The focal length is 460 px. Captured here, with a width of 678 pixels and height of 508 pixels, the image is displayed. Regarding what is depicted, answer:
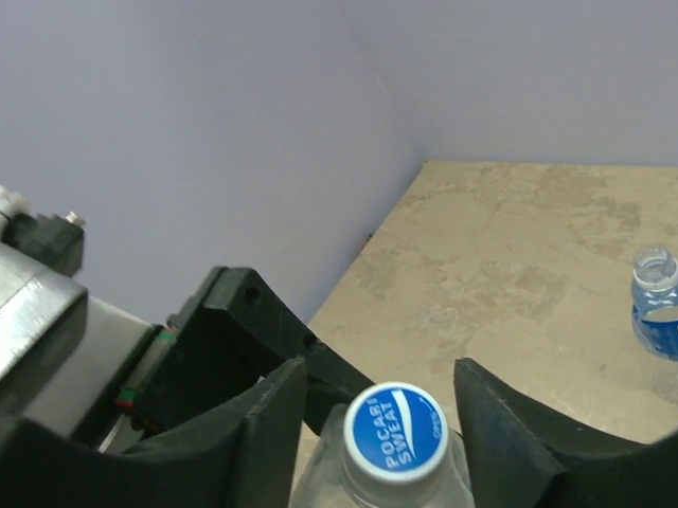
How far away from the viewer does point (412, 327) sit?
683 millimetres

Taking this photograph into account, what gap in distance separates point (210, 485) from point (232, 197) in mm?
694

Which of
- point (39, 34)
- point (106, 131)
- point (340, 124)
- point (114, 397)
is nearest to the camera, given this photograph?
point (114, 397)

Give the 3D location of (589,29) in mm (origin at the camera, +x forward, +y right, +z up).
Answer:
(551, 317, 286)

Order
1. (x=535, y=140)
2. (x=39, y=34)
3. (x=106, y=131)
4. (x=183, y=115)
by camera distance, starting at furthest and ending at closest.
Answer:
(x=535, y=140) > (x=183, y=115) > (x=106, y=131) > (x=39, y=34)

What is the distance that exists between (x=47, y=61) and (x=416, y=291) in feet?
1.852

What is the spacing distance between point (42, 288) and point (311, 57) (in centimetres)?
73.7

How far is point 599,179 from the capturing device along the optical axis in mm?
667

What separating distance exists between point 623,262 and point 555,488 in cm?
59.8

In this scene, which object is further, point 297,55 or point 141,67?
point 297,55

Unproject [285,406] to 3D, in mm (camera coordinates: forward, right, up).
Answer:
(116, -13, -38)

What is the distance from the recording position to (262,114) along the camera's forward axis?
738 mm

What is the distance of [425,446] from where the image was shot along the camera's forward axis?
119 mm

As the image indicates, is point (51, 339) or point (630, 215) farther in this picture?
point (630, 215)

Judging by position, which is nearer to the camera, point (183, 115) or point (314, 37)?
point (183, 115)

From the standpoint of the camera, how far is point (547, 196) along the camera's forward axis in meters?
0.705

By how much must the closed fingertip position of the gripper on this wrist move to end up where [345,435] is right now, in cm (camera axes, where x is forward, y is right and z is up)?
(-2.1, -1.1, -1.2)

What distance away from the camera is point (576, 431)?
0.252ft

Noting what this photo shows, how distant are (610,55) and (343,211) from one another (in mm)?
492

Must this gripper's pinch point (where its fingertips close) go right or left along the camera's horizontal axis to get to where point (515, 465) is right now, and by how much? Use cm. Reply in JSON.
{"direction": "right", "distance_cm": 1.8}

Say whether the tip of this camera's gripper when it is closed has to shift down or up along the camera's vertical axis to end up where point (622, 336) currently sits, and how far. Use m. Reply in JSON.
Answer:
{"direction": "down", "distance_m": 0.057}

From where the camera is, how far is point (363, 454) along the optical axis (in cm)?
12.0

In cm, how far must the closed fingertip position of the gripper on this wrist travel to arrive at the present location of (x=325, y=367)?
4.7

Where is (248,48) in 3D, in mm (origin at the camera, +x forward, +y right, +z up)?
(707, -134, 309)

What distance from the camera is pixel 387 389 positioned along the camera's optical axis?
0.131m

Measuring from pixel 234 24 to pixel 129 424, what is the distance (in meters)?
0.666

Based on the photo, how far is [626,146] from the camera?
638mm
